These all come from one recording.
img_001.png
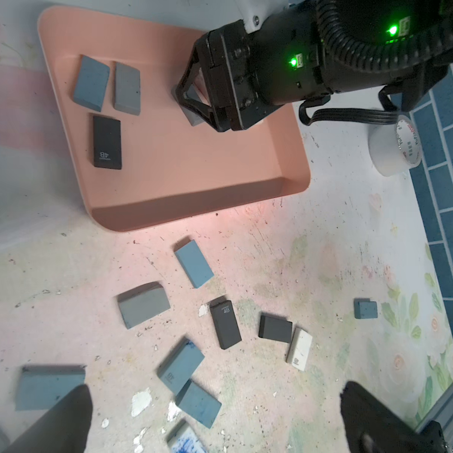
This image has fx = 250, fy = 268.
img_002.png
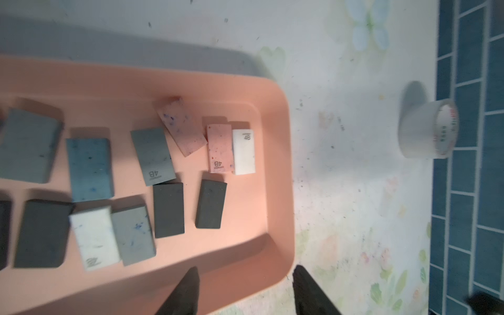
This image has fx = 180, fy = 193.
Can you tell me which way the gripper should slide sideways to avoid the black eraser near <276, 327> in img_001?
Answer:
Left
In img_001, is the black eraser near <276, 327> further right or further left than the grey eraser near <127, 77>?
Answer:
Right
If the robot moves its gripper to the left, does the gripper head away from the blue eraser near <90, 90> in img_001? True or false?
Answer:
False
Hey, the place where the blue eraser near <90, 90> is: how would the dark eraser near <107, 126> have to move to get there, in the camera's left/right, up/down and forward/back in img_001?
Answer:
1.5 centimeters to the left / 3.1 centimeters up / 0.4 centimeters back
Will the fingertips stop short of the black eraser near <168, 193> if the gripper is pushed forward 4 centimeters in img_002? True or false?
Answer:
True
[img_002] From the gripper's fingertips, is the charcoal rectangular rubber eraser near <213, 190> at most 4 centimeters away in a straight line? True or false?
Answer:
False
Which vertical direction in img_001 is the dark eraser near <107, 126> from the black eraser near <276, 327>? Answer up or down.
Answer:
Up
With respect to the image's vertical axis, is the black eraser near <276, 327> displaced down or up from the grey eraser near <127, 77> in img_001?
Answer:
Down
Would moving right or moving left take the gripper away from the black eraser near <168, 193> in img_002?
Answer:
Right
